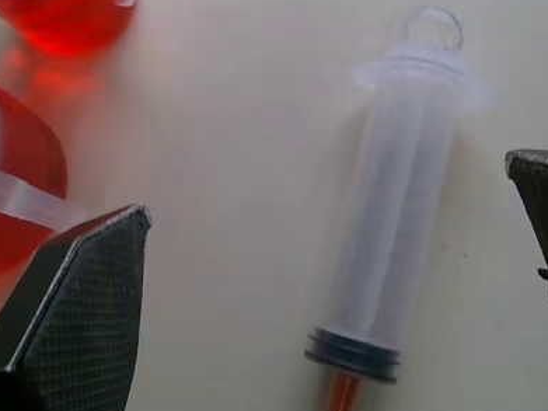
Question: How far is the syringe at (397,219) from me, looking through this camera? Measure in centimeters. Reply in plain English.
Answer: Estimated at 21.2cm.

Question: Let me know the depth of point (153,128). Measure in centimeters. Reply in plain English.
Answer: About 23.3cm from the camera.

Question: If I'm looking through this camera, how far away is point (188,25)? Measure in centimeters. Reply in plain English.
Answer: The depth is 24.1cm.

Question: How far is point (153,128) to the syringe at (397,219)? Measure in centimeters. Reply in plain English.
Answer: Best guess: 10.7cm.

